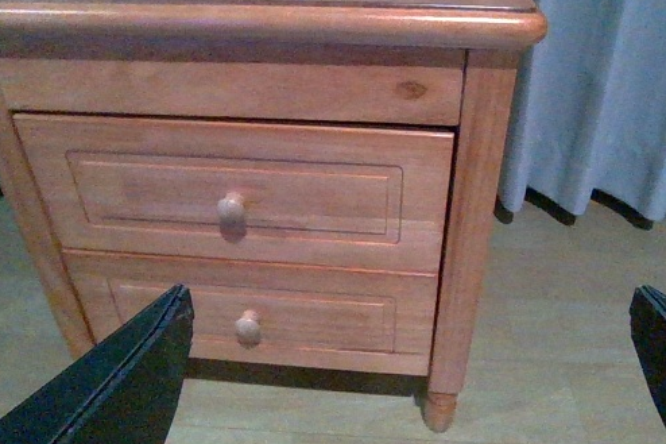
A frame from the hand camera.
closer: the round knob at <248, 334> or the drawer at <246, 192> ... drawer
distance between the drawer at <246, 192> and the round knob at <248, 334> (millimeters) ... 180
the drawer at <246, 192> len (millimeters) ... 383
